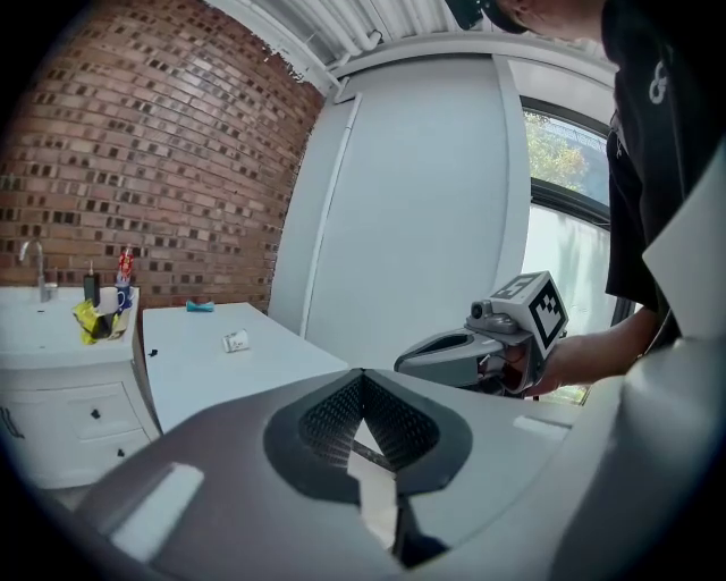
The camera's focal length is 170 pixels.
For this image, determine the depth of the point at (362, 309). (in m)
about 0.865 m
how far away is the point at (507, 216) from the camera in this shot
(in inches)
about 20.5 in
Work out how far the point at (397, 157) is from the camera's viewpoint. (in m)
about 0.777 m
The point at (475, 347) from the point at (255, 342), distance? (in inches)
about 29.1 in
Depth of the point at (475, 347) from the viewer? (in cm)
about 13.8 cm
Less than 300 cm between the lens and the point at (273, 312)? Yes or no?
yes
